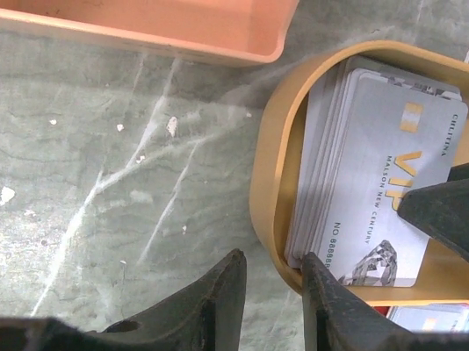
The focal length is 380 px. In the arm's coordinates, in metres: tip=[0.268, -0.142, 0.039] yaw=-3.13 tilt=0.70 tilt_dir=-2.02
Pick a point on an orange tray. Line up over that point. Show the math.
Orange tray: at (228, 32)
Going straight down, the gripper lands at: (251, 231)
Gap right in the image ≈ -0.009 m
Gap up in the image ≈ 0.085 m
Image right, in the arm's axes = (cos(yaw), sin(yaw)) = (cos(-3.13), sin(-3.13)) = (-1.000, -0.012)
Image up, in the arm's axes = (-sin(yaw), cos(yaw)) = (0.012, -1.000)
Move = gap right × image right + gap up × image up = -0.009 × (-1.000, -0.012) + 0.085 × (0.012, -1.000) = (0.010, -0.085) m
Goal = tip + move = (0.268, -0.142) + (0.010, -0.085) = (0.278, -0.227) m
Length of the move = √(0.010² + (-0.085)²) = 0.086 m
Lined up before moving (within 0.02 m)? 0.086 ≥ 0.02, so no
